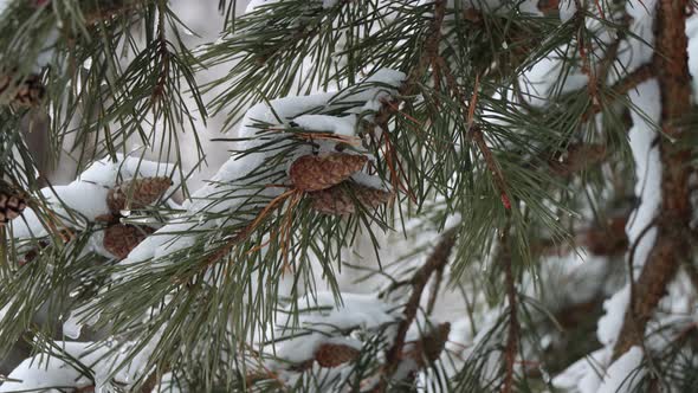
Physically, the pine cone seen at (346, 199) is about 47 mm in length.
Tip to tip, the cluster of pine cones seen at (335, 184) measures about 58 mm.
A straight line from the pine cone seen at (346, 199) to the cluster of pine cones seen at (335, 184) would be 17 mm long.
